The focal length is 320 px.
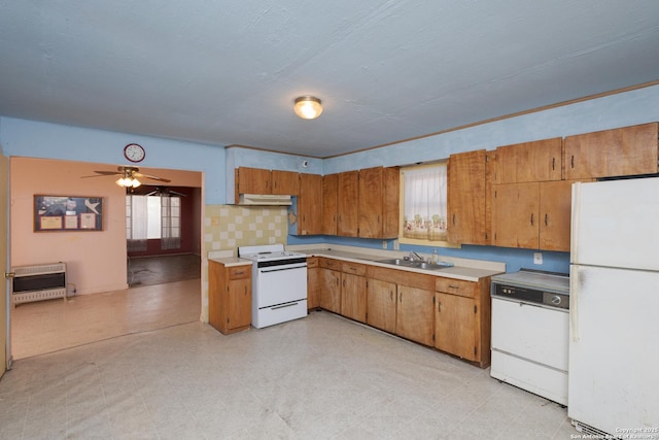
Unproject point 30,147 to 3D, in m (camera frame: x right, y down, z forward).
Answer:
(-3.02, -0.73, 3.23)

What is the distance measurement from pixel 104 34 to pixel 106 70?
510mm

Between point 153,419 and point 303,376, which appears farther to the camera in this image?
point 303,376

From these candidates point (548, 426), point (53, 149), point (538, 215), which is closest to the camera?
point (548, 426)

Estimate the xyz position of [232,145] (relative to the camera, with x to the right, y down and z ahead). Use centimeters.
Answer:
(-135, -103, 445)

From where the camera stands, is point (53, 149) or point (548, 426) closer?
point (548, 426)

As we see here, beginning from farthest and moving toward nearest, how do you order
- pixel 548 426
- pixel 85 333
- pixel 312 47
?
pixel 85 333 > pixel 548 426 > pixel 312 47

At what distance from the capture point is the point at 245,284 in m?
4.12

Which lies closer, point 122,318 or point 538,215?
point 538,215

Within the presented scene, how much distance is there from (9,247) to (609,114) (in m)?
5.60

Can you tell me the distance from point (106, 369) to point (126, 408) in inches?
33.3

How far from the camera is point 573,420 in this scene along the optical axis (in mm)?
2230

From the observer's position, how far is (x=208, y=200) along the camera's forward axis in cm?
443

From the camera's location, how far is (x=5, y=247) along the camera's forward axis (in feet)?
10.1

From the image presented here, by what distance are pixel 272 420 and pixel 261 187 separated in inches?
121

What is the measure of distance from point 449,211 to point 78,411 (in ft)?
12.3

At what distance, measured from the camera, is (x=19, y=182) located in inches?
209

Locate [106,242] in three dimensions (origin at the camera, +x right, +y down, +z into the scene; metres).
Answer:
(-4.22, 0.43, 6.06)

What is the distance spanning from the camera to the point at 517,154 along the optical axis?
9.77 ft

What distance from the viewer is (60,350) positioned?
3.46 meters

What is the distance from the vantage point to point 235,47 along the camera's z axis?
1.84 m

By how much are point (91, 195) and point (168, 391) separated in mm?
4834

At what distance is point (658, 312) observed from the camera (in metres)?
1.91
